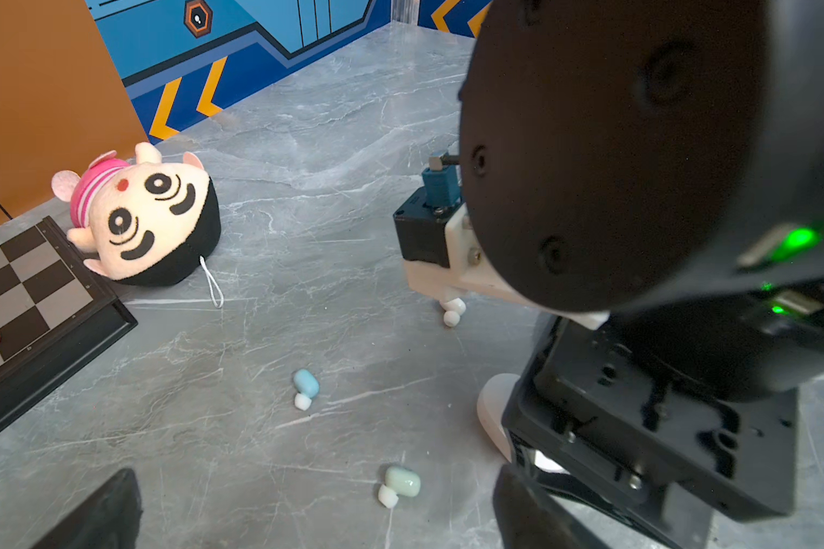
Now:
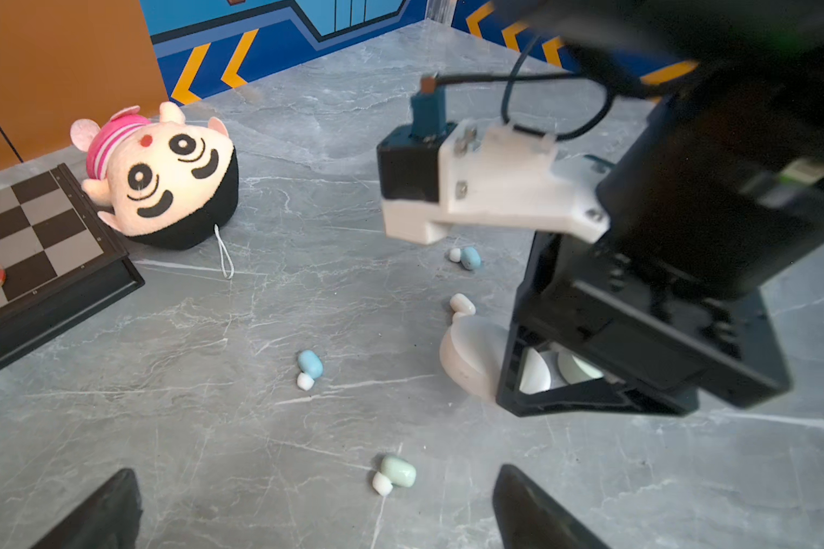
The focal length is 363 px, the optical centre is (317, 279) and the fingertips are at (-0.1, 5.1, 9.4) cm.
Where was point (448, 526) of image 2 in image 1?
[458, 531]
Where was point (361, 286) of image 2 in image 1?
[350, 297]
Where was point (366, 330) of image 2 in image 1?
[359, 341]
